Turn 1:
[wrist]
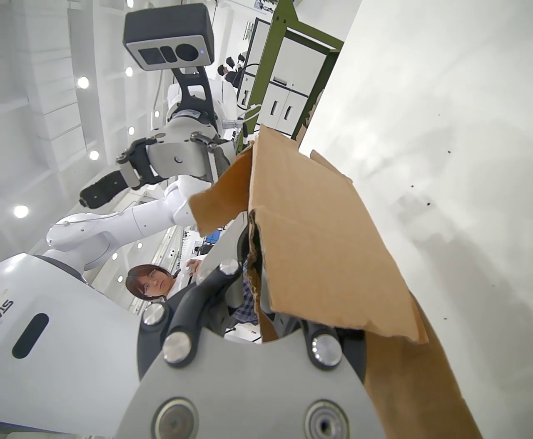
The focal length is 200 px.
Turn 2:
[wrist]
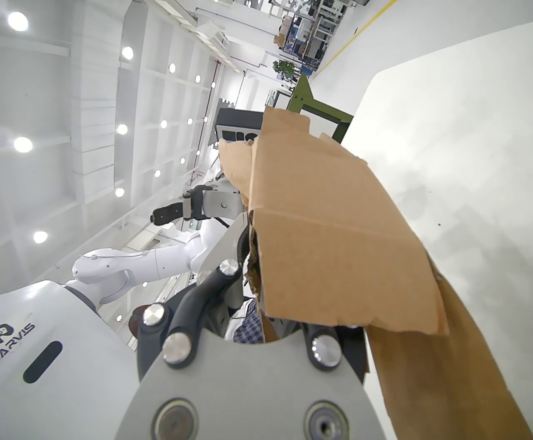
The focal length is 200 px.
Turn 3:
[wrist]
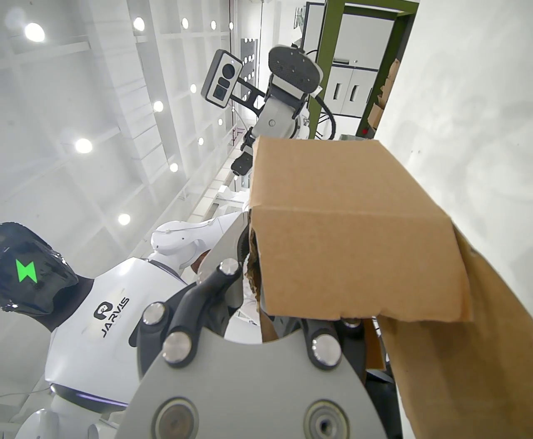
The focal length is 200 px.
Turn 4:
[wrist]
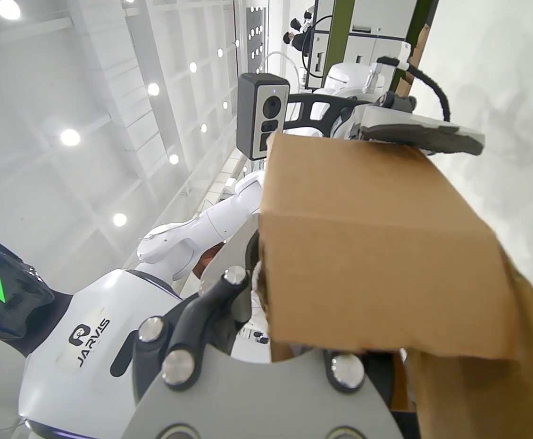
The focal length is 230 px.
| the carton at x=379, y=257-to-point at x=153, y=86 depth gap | 4.1 meters. |
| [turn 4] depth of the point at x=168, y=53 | 4.1 meters. |
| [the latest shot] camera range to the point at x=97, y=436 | 0.3 meters. |
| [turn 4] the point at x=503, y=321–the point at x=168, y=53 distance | 5.6 meters. |
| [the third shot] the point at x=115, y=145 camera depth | 3.9 meters. |
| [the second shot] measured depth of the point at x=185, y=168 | 6.6 meters. |
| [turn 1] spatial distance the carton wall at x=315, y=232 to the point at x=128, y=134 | 6.1 meters. |
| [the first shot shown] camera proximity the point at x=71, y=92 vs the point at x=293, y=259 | The point at x=293, y=259. |
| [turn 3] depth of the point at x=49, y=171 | 3.0 meters. |
